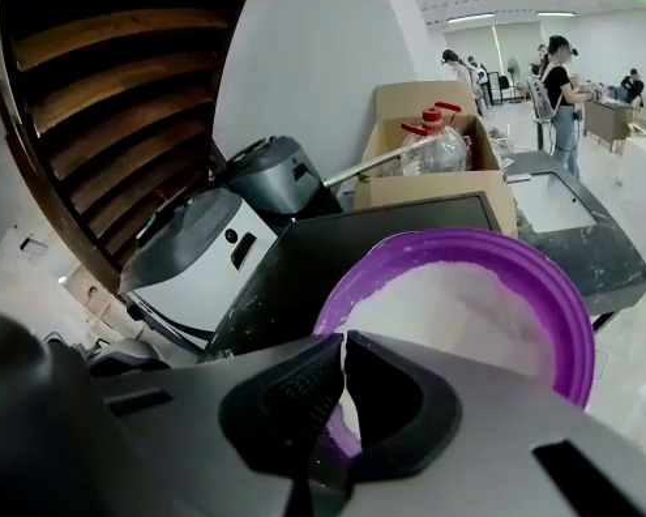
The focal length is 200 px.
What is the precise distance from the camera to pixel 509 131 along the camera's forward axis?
253.7 cm

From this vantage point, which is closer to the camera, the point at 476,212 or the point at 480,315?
the point at 480,315

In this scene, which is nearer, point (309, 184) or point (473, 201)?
point (473, 201)

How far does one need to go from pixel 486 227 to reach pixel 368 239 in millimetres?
240

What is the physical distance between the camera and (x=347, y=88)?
93.9 centimetres

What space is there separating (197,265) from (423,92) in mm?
1331

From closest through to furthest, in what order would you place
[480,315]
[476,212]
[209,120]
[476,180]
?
[480,315]
[476,212]
[476,180]
[209,120]

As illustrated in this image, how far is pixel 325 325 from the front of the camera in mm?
143

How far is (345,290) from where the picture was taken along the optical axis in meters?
0.150

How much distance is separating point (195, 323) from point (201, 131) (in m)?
1.516

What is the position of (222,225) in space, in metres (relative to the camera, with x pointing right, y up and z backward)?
(-0.342, 0.107, -0.635)

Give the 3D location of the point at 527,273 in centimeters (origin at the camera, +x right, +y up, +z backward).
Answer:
(13.7, -1.4, -9.4)

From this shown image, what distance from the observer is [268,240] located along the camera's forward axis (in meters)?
0.821

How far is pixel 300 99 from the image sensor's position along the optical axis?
1.064m

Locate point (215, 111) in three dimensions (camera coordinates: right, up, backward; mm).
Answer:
(-890, 1136, -1250)

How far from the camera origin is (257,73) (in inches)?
38.17

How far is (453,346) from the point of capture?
0.133 m

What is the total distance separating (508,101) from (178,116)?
715.3cm

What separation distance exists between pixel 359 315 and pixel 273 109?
1.520 metres

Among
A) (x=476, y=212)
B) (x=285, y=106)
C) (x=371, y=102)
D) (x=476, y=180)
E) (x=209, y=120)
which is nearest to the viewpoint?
(x=476, y=212)

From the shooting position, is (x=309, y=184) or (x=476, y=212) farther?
(x=309, y=184)

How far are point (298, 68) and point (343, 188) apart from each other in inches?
32.83

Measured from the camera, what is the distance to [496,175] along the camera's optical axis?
456mm
